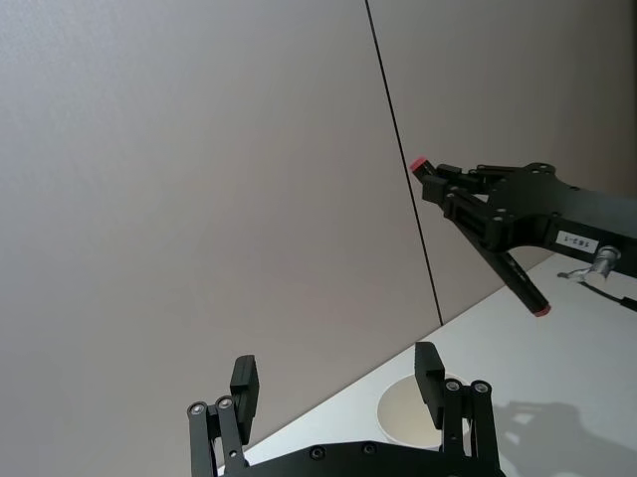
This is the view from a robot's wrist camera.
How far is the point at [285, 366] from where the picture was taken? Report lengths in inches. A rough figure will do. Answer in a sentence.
The distance between the lens and the point at [285, 366] is 22 inches.
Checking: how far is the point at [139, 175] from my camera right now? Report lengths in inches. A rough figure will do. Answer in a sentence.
In this image, the depth of the point at [139, 175] is roughly 17 inches.
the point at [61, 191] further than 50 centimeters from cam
No
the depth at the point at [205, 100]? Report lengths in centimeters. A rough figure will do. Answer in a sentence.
The distance from the camera to the point at [205, 100] is 45 centimeters.
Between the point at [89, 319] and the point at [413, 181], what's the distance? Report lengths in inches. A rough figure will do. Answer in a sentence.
The distance of the point at [89, 319] from the point at [413, 181] is about 19 inches.
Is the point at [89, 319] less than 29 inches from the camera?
Yes
